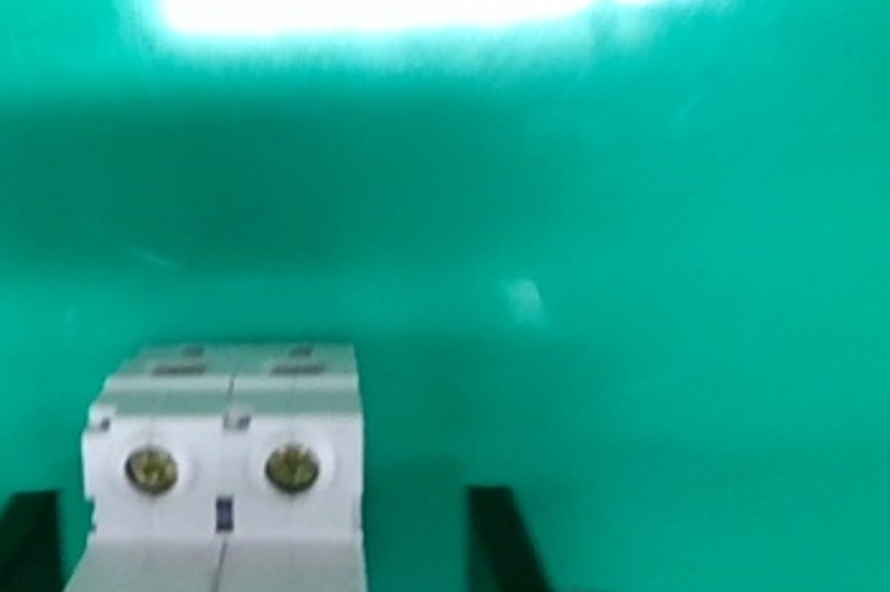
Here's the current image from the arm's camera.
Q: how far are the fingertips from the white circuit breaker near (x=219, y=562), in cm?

4.3 cm

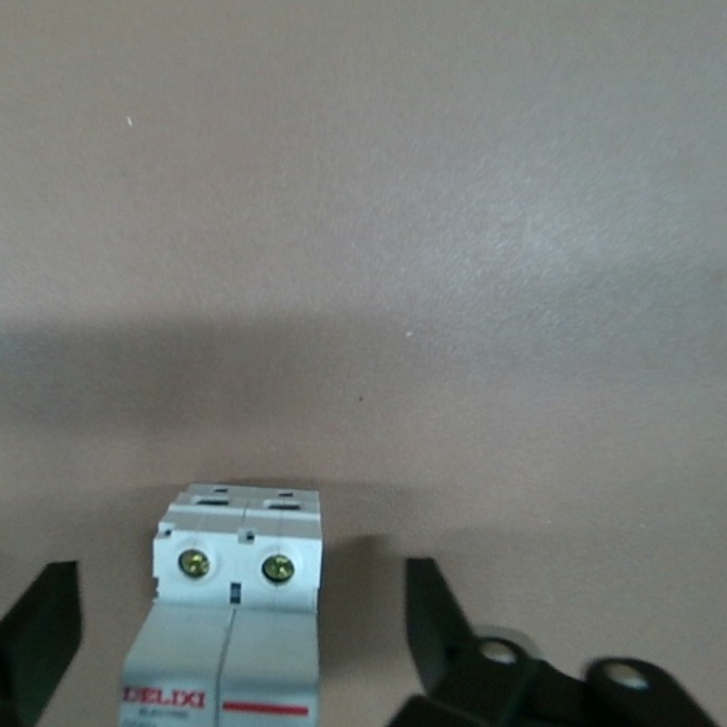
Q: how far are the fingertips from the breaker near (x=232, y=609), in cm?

3.3 cm

